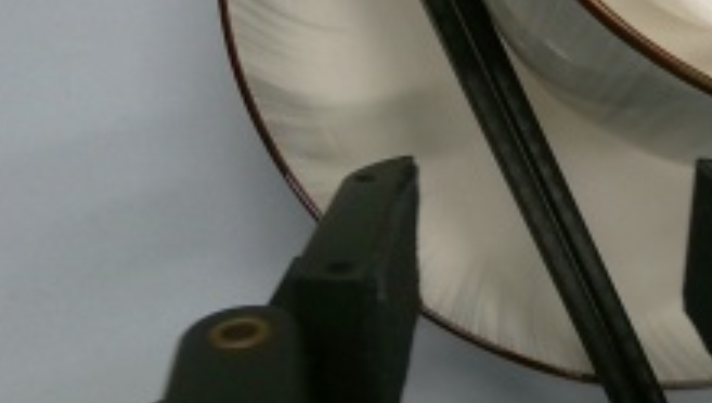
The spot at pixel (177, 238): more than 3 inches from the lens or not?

yes

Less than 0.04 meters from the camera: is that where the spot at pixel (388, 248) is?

no

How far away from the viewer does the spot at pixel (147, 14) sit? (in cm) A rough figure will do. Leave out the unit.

18

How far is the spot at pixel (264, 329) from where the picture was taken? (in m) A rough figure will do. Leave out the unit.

0.08

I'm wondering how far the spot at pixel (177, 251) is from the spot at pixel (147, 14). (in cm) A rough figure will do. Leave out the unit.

6

